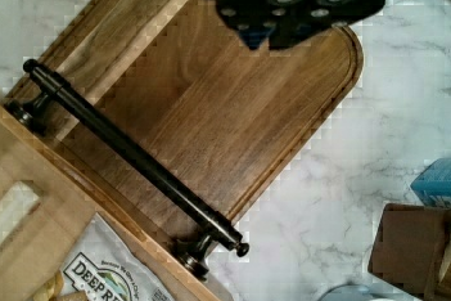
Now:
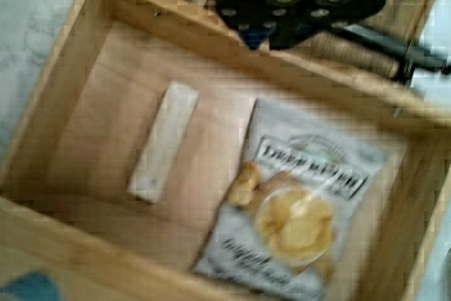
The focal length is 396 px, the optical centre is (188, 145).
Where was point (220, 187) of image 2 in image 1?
[38, 280]
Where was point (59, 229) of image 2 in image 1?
out of view
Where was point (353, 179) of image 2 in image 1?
out of view
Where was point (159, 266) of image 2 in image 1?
out of view
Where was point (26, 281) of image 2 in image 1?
out of view
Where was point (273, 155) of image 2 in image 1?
[80, 273]
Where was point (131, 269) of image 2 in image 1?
out of view
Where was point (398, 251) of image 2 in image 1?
out of view
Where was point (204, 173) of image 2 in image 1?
[30, 263]
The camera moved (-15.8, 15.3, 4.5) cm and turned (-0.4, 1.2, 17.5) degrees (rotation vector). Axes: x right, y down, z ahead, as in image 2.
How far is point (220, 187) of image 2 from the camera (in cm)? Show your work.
Same point in image 1: (38, 280)
Lens distortion: small
Corrected for the turn = (38, 280) rotated by (0.4, -1.2, -17.5) degrees = (77, 318)
Parallax in x = 77 - 220 = -143 px
Pixels from centre = 77 - 188 = -111 px
Depth = (focal length × move right - pixels from centre × move ahead) / parallax = (396 × (-15.8) - (-111) × 4.5) / (-143) = (-6256.8 - (-499.5)) / (-143) = -5757.3 / (-143) = 40.3 cm
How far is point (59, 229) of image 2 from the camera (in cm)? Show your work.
Same point in image 1: out of view, so can't triangulate
Depth ≈ 30.3 cm
